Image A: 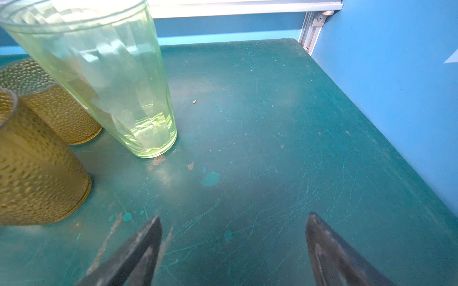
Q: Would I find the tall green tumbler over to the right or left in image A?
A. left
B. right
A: A. left
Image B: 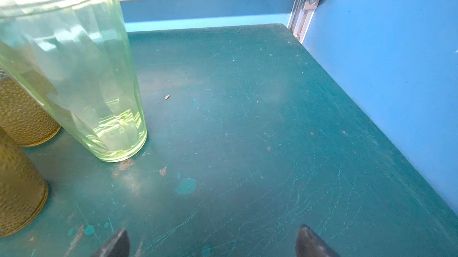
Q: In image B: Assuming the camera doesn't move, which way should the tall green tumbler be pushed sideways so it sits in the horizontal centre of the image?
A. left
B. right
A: B. right
